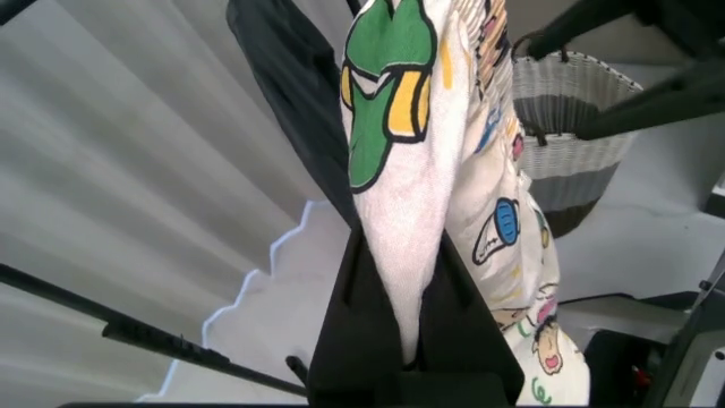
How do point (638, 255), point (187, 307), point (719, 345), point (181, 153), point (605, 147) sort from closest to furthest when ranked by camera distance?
point (719, 345) < point (605, 147) < point (638, 255) < point (181, 153) < point (187, 307)

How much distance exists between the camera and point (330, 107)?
2.216 ft

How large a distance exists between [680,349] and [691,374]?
0.107 ft

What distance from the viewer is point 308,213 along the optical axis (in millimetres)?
1608

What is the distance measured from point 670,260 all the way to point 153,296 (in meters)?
1.59

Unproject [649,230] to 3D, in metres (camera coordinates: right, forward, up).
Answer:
(0.805, 1.006, -0.063)

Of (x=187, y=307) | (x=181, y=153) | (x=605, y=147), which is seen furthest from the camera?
(x=187, y=307)

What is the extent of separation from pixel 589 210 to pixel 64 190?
1.46m

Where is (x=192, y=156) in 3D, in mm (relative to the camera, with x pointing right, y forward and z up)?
(-549, 1194, 166)

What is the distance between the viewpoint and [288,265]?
4.910 feet

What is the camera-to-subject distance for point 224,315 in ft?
4.87

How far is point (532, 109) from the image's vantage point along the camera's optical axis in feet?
3.59

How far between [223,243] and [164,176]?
0.34m

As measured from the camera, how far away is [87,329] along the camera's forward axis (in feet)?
3.83

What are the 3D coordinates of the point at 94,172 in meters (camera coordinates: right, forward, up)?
(-0.747, 1.021, 0.098)

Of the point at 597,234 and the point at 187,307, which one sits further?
the point at 187,307

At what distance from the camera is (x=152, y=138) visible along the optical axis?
3.593 feet

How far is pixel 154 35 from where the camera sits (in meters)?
1.00

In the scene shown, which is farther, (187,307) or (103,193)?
(187,307)

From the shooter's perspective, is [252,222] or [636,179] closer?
[636,179]

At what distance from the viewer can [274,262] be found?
1.53 meters

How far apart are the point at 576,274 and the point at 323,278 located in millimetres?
835

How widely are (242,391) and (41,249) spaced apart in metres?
0.76
